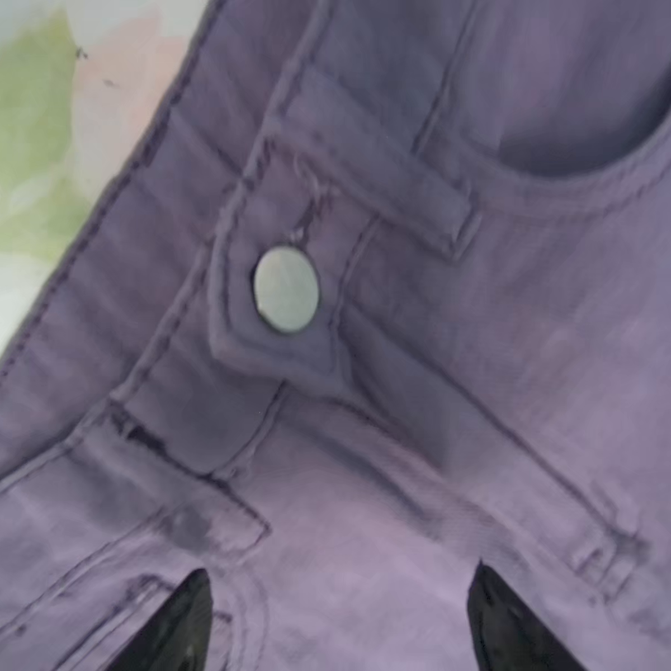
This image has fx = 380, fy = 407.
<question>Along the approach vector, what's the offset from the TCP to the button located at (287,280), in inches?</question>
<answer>approx. 1.6in</answer>
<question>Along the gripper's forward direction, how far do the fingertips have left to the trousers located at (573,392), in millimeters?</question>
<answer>approx. 48mm</answer>
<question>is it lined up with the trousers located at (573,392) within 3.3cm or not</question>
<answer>no</answer>
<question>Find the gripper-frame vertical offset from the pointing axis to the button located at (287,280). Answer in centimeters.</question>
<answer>up: 5.7cm</answer>
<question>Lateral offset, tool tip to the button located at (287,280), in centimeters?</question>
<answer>left: 1.6cm</answer>
